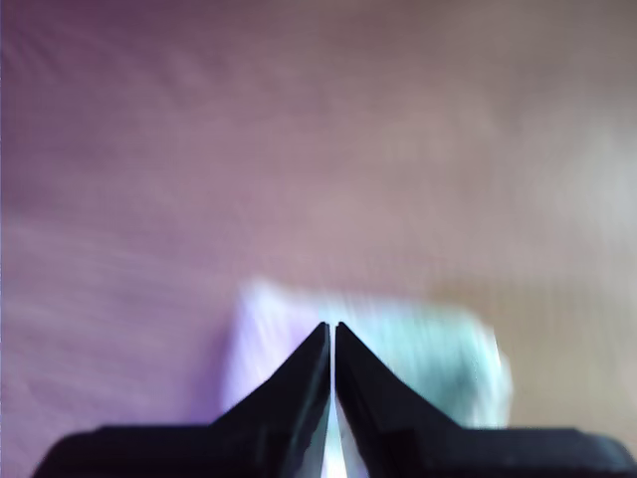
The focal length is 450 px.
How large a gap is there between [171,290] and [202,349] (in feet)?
0.119

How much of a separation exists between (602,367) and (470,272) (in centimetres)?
7.3

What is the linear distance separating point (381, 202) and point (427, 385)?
0.320ft

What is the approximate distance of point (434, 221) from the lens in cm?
24.2

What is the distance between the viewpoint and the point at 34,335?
0.764 feet

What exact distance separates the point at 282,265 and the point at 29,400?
14.0 centimetres

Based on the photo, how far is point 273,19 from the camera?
0.964 feet

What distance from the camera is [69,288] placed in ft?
0.789

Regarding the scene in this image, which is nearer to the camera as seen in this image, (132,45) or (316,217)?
(316,217)

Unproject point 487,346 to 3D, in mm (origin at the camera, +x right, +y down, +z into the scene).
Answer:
(78, 50, 217)

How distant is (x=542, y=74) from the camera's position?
27.0 centimetres

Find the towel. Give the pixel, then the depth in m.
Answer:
[438,354], 0.218 m

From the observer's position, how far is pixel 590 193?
9.54 inches

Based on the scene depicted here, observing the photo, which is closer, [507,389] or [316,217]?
[507,389]

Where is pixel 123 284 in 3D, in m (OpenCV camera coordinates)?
(-0.107, 0.023, 0.240)

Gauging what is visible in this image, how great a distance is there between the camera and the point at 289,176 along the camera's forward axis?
0.257m

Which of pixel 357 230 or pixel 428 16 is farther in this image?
pixel 428 16

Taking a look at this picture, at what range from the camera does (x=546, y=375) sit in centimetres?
21.1
